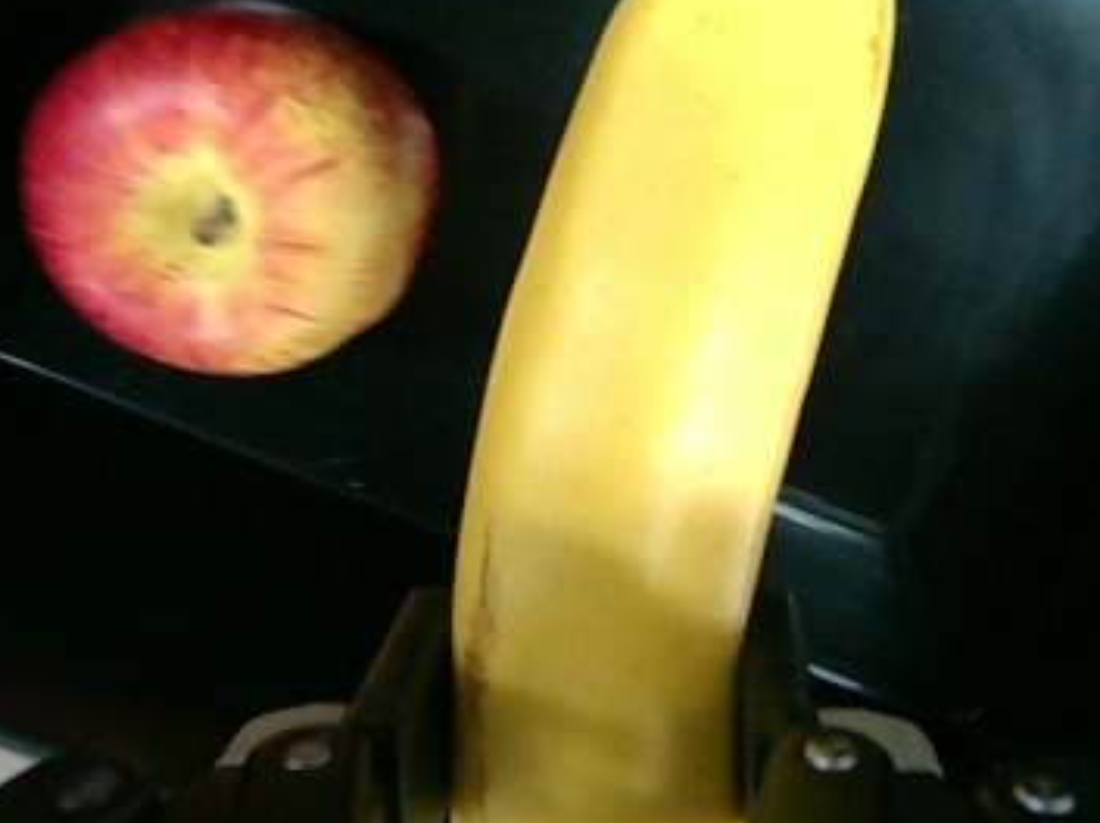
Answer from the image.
> Which one is closer to the lens, the apple located at (229, 188) or the banana located at (662, 419), in this image?
(A) the banana
(B) the apple
A
> How wide do my fingers need to spread to hold the apple located at (229, 188)?
(A) 3.0 inches
(B) 6.1 inches
(C) 12.5 inches
A
